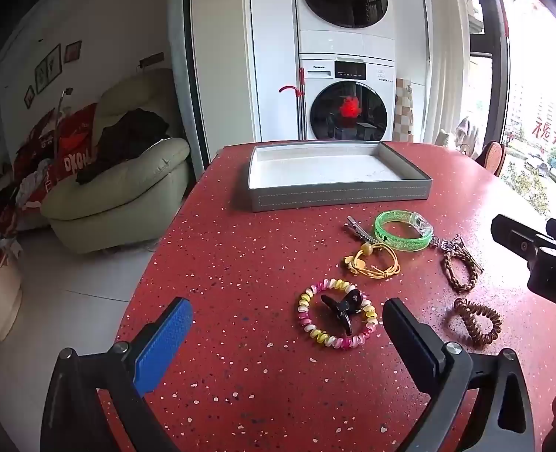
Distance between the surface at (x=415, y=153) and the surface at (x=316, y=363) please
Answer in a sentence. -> It comes to 57.3 centimeters.
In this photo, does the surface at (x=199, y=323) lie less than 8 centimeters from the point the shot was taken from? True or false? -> false
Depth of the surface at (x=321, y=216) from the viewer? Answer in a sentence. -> It's roughly 29.9 centimeters from the lens.
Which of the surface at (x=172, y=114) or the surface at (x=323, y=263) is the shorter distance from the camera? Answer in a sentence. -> It's the surface at (x=323, y=263).
